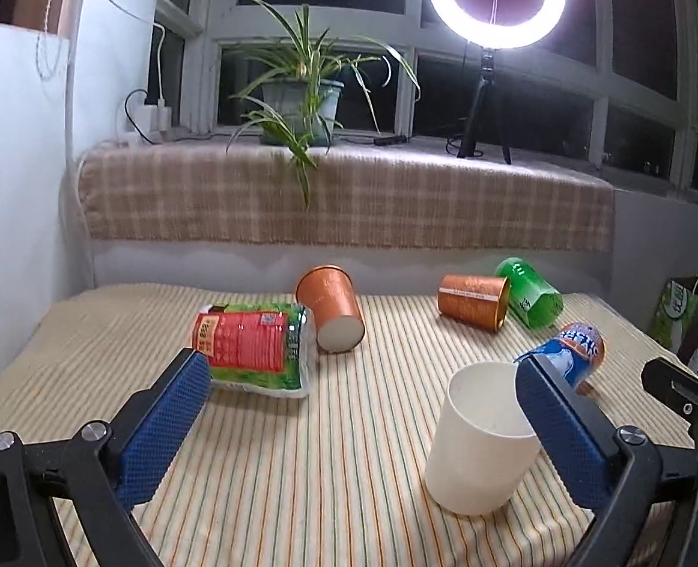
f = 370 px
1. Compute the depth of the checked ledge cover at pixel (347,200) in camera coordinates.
About 51.9 cm
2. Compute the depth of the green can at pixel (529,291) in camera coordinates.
About 46.1 cm
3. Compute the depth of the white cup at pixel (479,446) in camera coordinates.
About 18.5 cm
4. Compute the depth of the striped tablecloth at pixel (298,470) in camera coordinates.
About 25.4 cm
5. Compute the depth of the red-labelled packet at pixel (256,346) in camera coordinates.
About 28.7 cm
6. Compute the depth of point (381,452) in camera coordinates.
About 27.7 cm
